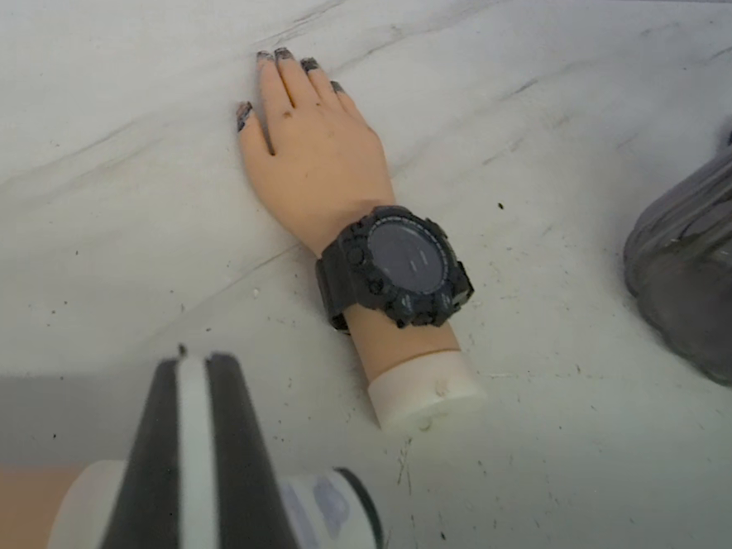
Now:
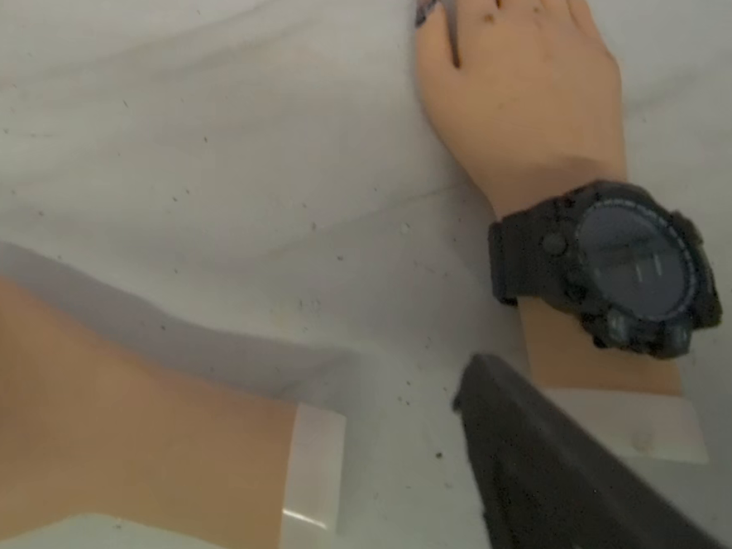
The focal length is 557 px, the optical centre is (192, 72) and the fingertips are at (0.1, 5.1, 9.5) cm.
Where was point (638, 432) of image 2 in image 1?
[437, 382]
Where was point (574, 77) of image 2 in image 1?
[351, 145]
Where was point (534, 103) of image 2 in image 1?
[328, 168]
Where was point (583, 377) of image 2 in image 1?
[397, 357]
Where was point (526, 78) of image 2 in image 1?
[320, 151]
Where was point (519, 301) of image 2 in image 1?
[345, 316]
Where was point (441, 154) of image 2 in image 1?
[273, 225]
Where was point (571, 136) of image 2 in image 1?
[355, 185]
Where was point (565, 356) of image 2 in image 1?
[381, 345]
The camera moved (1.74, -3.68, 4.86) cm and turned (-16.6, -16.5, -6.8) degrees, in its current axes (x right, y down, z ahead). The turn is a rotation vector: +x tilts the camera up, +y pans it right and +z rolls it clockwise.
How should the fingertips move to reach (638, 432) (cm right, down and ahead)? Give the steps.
Match in image 1: (437, 382)
Lens distortion: small
Corrected for the turn = (437, 382) rotated by (16.6, 16.5, 6.8) degrees = (580, 264)
Shift in y = 264 - 432 = -168 px
Pixels from centre = 264 - 72 = 192 px
Depth = (focal length * move down - pixels from centre * move ahead) / shift = (557 * (-3.68) - 192 * 4.86) / (-168) = (-2049.76 - 933.12) / (-168) = -2982.88 / (-168) = 17.8 cm
Right of the camera: about 14.3 cm
Down from the camera: about 10.8 cm
Offset = (right, down, depth) - fingertips = (14.3, 10.8, 17.8) - (0.1, 5.1, 9.5) = (14.2, 5.7, 8.3) cm
Between the fingers? no
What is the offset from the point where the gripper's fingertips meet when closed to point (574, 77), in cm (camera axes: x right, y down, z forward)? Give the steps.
Match in image 1: (351, 145)
Lens distortion: small, but non-square pixels can throw off triangulation
Depth by eye: about 25.0 cm
Right of the camera = (x - centre x) * depth / focal length = (574 - 192) * 25.0 / 557 = 17.1 cm
Down from the camera = (y - centre y) * depth / focal length = (77 - 72) * 25.0 / 557 = 0.2 cm
Offset = (right, down, depth) - fingertips = (17.1, 0.2, 25.0) - (0.1, 5.1, 9.5) = (17.0, -4.9, 15.5) cm
Between the fingers? no
